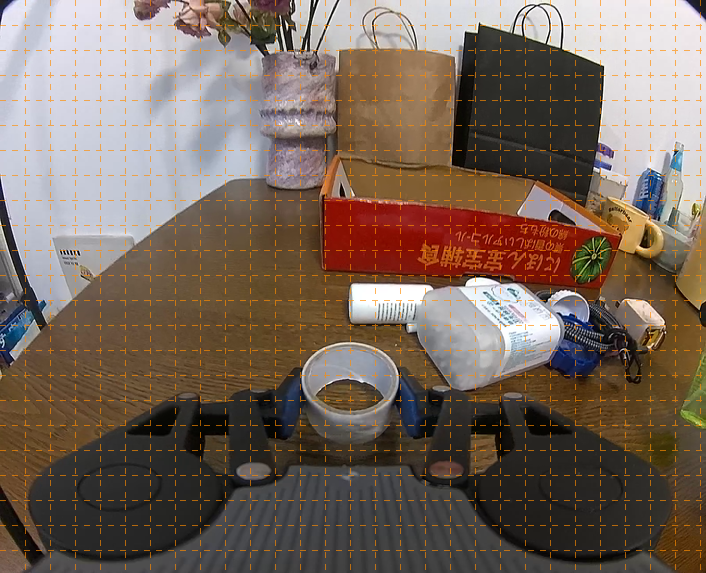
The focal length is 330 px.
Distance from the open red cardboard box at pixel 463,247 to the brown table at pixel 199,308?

23.3 centimeters

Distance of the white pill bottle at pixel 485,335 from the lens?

16.5 centimeters

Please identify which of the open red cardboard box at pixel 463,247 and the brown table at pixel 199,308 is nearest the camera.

the brown table

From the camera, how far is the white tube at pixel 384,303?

22.3 centimeters

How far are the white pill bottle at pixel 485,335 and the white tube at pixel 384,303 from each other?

7.8 centimeters

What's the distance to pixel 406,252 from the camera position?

28.8 centimeters

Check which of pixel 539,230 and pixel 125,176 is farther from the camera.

pixel 125,176

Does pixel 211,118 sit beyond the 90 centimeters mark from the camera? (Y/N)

N

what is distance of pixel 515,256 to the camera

28.8 centimeters

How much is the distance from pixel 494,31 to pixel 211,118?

57.0 centimeters

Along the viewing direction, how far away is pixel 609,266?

29.1 centimeters

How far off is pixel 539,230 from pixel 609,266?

12.2 centimeters

